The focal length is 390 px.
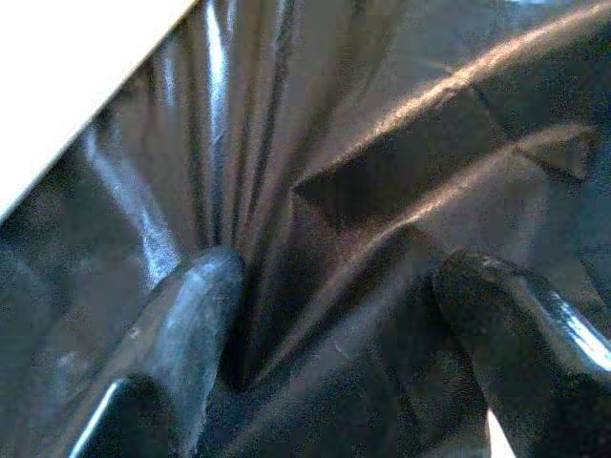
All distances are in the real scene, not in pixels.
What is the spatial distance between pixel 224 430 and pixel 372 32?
0.11m

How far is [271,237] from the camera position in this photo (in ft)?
0.34

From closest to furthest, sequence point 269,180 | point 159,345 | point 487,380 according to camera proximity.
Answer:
1. point 159,345
2. point 487,380
3. point 269,180

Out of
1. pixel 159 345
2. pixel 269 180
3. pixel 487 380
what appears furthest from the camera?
pixel 269 180

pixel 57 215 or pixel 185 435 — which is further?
pixel 57 215

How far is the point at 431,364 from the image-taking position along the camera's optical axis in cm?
9.6

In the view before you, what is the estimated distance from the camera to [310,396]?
93 millimetres

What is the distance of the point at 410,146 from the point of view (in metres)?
0.11

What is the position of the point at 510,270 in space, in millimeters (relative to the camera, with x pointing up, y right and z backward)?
(-8, 38, -75)

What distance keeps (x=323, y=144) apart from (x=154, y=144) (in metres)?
0.05

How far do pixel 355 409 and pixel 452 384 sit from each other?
0.03 metres

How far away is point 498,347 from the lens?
7.5 centimetres

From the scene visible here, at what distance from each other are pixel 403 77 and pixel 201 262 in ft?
0.24

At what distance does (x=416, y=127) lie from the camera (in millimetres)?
107

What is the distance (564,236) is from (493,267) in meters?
0.04

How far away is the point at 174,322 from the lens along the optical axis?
0.06 meters

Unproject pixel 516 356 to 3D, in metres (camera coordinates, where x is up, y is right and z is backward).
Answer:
(-0.023, 0.037, -0.069)

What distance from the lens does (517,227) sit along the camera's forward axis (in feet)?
0.35

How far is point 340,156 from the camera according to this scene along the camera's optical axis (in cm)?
10.7

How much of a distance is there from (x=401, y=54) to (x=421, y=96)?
0.52 inches

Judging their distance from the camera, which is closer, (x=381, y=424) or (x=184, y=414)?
(x=184, y=414)

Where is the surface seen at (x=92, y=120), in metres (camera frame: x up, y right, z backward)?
(0.032, -0.063, -0.112)

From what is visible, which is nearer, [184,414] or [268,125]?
[184,414]
